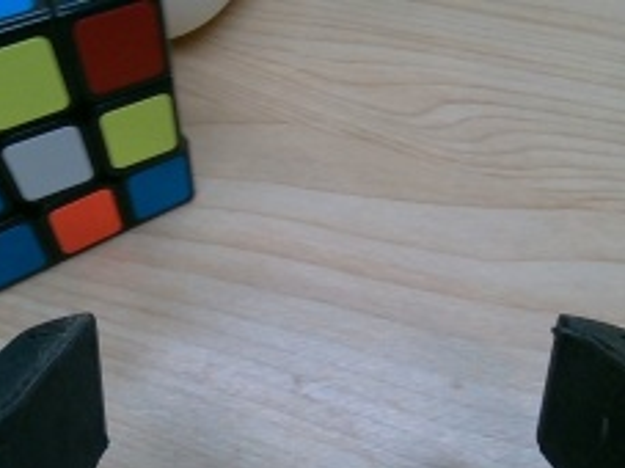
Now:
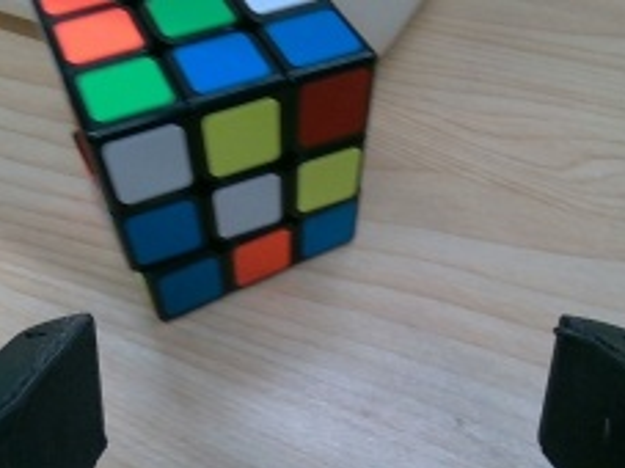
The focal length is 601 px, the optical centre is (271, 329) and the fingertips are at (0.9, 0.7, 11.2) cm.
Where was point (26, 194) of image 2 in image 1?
out of view
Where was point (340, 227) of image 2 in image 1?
[173, 185]
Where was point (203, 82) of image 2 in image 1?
out of view
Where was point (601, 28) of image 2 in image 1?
out of view
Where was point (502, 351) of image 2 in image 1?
[345, 305]
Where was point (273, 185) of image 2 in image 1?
[74, 139]
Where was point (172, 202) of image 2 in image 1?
out of view
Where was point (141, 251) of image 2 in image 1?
out of view
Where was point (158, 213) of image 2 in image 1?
out of view
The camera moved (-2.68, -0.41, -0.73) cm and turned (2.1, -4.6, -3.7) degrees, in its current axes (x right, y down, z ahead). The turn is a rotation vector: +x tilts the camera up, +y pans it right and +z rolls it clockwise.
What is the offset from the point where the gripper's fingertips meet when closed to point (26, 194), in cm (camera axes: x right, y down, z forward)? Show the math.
Same point in image 1: out of view, so can't triangulate
Depth ≈ 17.3 cm
Right of the camera = (x - centre x) * depth / focal length = (26 - 271) * 17.3 / 601 = -7.1 cm
Down from the camera = (y - centre y) * depth / focal length = (194 - 329) * 17.3 / 601 = -3.9 cm
Offset = (right, down, depth) - fingertips = (-7.1, -3.9, 17.3) - (0.9, 0.7, 11.2) = (-8.0, -4.6, 6.1) cm
Between the fingers? no
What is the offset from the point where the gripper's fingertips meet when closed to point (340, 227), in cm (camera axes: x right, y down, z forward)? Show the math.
Same point in image 1: (173, 185)
Lens distortion: small
Without the rotation = (173, 185) rotated by (-2.1, 4.6, 3.7) degrees = (231, 205)
Shift in x = 231 - 340 = -109 px
Pixels from centre = 231 - 271 = -40 px
Depth = (focal length * move right - pixels from centre * move ahead) / shift = (601 * (-2.68) - (-40) * (-0.73)) / (-109) = (-1610.68 - 29.2) / (-109) = -1639.88 / (-109) = 15.0 cm
Right of the camera = (x - centre x) * depth / focal length = (340 - 271) * 15.0 / 601 = 1.7 cm
Down from the camera = (y - centre y) * depth / focal length = (227 - 329) * 15.0 / 601 = -2.5 cm
Offset = (right, down, depth) - fingertips = (1.7, -2.5, 15.0) - (0.9, 0.7, 11.2) = (0.8, -3.2, 3.8) cm
Between the fingers? no
